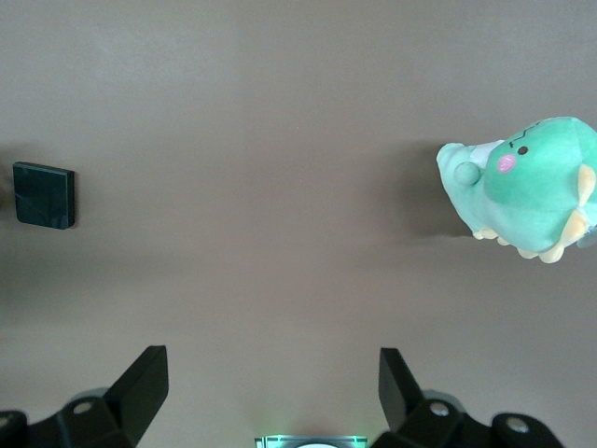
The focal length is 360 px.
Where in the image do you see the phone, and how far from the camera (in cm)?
[43, 194], 49.0 cm

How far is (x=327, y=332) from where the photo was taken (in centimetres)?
56.2

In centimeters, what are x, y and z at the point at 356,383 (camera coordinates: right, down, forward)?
(9.2, 25.9, 59.0)

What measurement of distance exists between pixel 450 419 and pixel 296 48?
1.430ft

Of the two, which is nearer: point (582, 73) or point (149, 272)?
point (582, 73)

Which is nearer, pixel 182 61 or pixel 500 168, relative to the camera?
pixel 500 168

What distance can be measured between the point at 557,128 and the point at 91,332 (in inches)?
26.33

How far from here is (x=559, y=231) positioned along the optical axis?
1.032ft

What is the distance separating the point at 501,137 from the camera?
463 mm

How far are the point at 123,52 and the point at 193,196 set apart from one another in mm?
197

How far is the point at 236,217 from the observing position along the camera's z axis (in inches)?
20.00

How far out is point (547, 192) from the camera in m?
0.31

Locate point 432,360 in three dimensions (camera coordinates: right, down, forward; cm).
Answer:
(21.0, 21.6, 57.2)

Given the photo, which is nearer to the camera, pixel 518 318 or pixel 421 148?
pixel 421 148

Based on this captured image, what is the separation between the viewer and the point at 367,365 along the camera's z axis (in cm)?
57.8

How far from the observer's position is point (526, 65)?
43.7cm

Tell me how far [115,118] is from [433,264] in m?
0.48

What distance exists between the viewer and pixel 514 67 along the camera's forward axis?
437 mm
